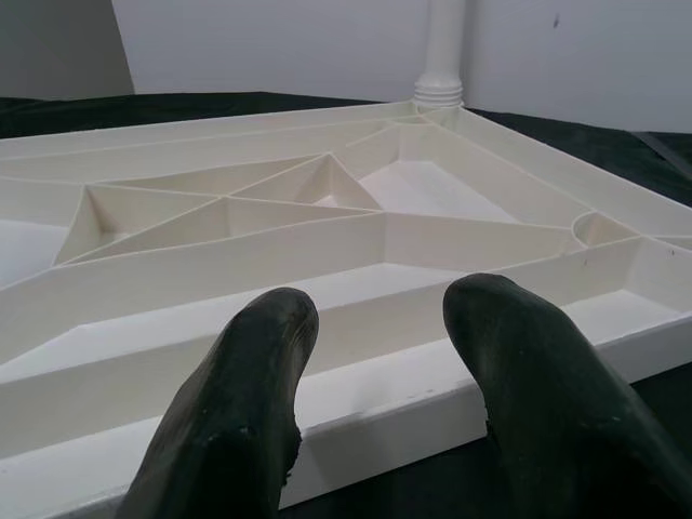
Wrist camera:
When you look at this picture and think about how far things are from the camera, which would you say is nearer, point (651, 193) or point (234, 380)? point (234, 380)
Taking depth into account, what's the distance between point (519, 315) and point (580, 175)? 0.222m
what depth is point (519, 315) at 0.074m
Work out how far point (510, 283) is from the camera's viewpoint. 0.095m
